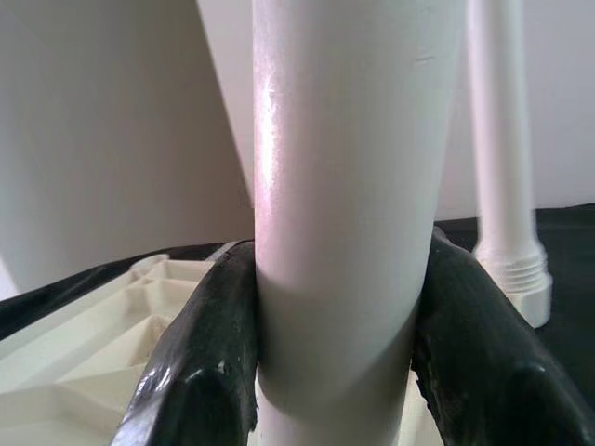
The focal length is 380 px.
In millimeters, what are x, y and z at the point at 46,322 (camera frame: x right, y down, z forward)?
(-306, 130, 457)

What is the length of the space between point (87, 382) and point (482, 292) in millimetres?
331

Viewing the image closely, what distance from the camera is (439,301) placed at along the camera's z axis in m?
0.065

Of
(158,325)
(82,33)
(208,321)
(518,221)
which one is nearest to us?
(208,321)

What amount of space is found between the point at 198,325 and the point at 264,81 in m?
0.043

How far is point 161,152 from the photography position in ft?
2.668

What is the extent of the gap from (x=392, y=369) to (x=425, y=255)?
23mm

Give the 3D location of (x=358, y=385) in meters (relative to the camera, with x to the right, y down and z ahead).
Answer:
(0.012, 0.032, 0.070)

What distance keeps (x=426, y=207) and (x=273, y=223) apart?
0.089ft

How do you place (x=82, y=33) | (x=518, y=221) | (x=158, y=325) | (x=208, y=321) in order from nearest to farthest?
(x=208, y=321), (x=518, y=221), (x=158, y=325), (x=82, y=33)

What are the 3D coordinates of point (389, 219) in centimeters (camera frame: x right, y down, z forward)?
(1.6, 0.0, 6.2)

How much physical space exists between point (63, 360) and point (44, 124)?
70.9 cm

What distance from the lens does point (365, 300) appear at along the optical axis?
6.5 cm

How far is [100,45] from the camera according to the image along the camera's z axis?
0.811 metres

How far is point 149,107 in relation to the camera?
2.647 ft

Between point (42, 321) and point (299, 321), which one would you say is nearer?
point (299, 321)

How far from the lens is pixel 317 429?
0.245 ft

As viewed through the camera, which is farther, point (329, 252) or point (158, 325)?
point (158, 325)

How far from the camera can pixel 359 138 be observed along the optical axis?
59 millimetres

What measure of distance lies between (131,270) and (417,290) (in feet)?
1.847

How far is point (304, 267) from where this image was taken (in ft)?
0.214

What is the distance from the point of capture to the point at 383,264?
0.209ft
